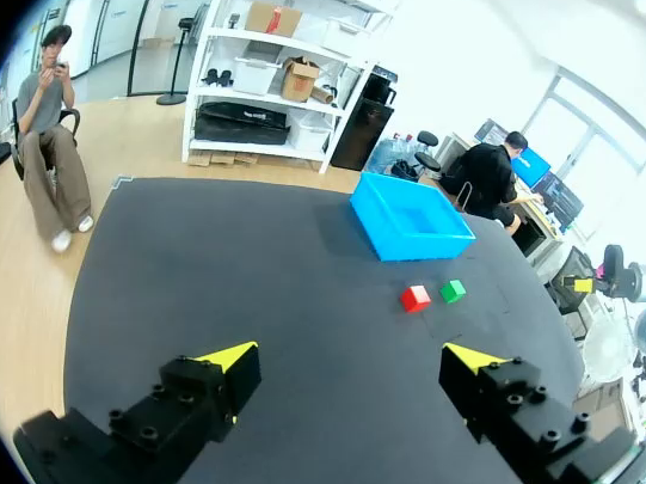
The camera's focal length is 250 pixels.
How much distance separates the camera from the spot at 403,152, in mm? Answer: 2245 millimetres
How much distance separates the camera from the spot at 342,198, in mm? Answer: 502 millimetres
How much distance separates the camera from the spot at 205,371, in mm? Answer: 72 millimetres
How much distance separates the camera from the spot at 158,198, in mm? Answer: 326 millimetres
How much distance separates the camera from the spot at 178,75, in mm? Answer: 2083 millimetres
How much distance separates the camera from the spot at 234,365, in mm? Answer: 84 millimetres
